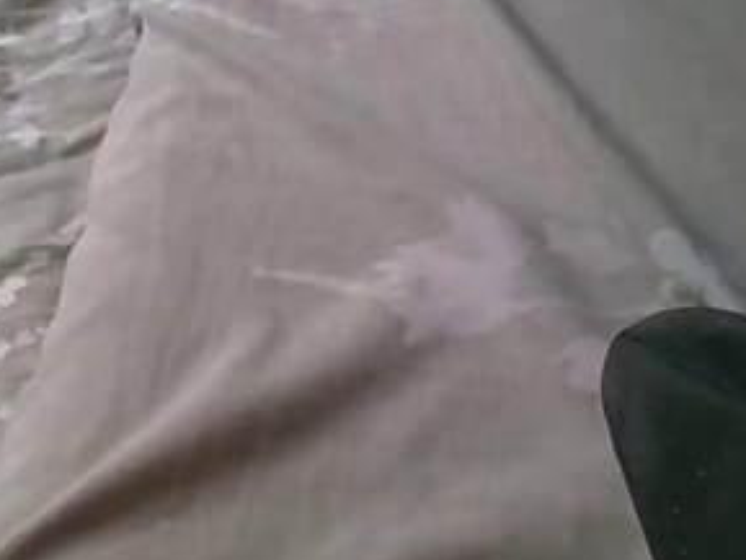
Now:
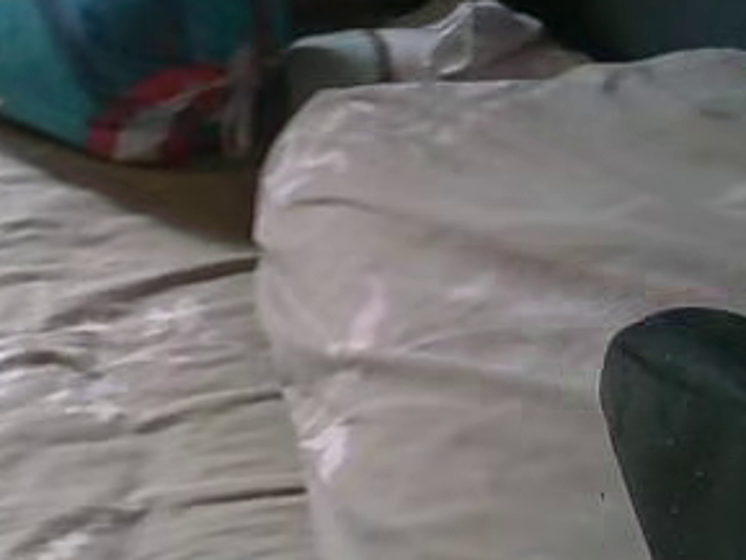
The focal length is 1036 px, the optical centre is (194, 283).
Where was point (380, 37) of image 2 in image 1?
out of view
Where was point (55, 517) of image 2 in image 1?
out of view
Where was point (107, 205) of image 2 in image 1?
out of view
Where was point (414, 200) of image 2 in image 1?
out of view
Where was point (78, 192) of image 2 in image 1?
out of view
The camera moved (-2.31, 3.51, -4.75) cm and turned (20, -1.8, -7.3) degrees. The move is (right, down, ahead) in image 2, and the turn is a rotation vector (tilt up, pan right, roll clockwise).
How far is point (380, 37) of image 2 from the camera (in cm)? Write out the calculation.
In image 1: out of view, so can't triangulate
Estimated depth ≈ 86.9 cm
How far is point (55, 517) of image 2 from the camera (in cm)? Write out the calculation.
In image 1: out of view, so can't triangulate
Estimated depth ≈ 56.4 cm
